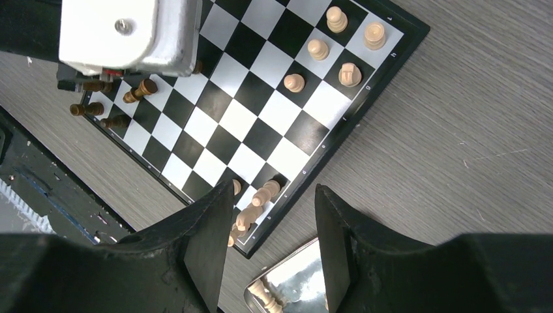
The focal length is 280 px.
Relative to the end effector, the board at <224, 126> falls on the left.
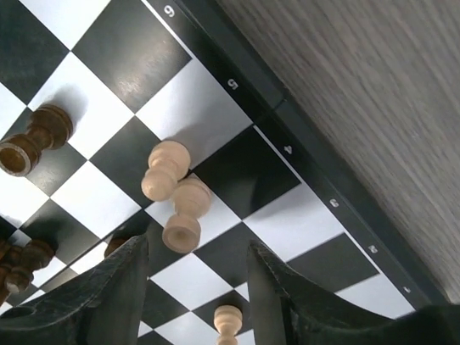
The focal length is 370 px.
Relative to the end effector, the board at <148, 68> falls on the left.
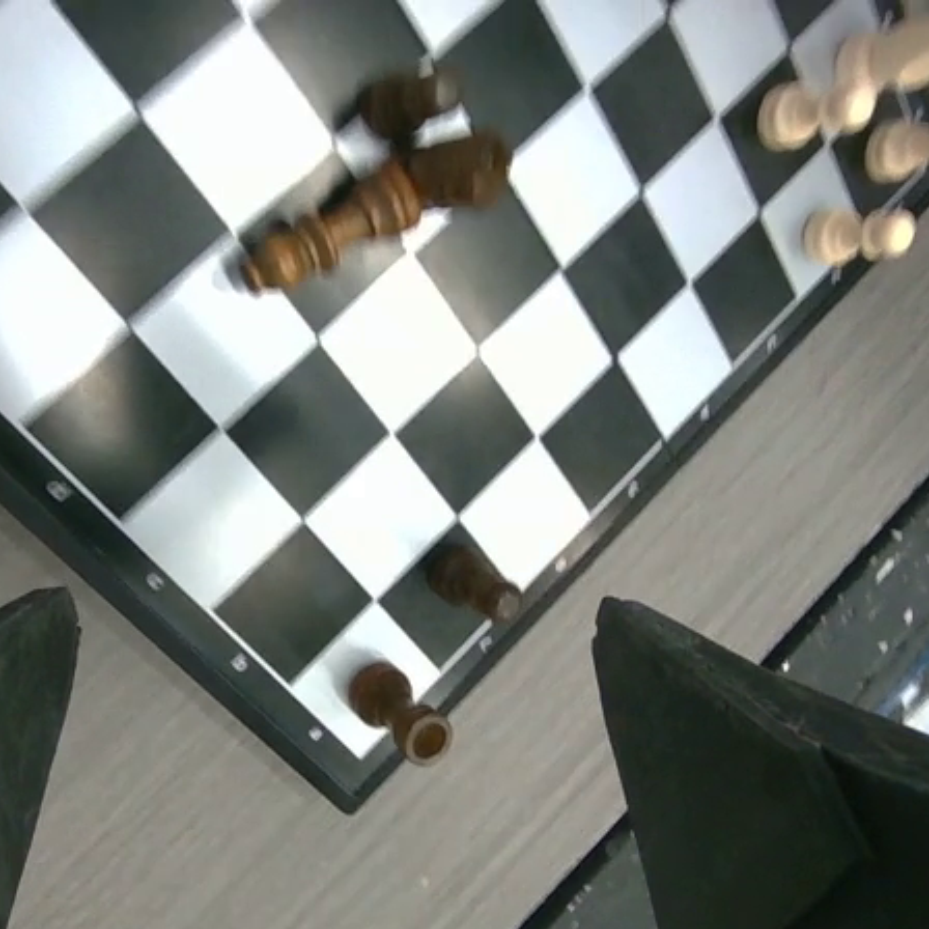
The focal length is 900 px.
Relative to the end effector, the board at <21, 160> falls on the left.
